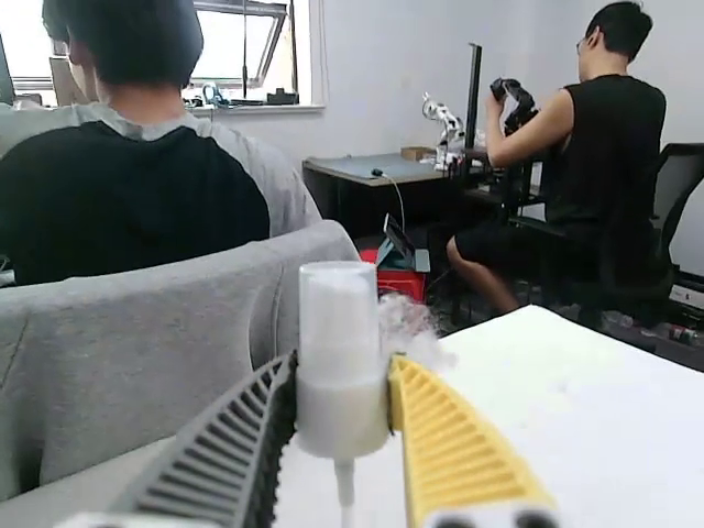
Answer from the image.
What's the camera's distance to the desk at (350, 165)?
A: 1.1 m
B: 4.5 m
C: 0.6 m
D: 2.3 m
D
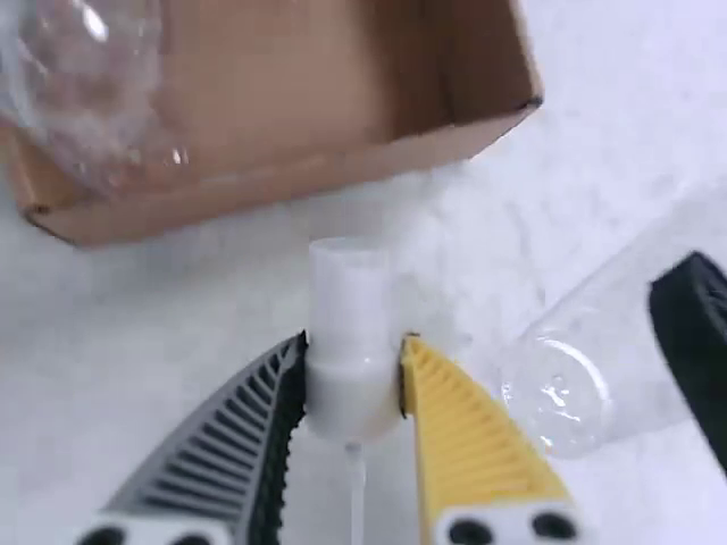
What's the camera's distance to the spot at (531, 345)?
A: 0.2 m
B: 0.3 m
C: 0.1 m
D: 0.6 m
A
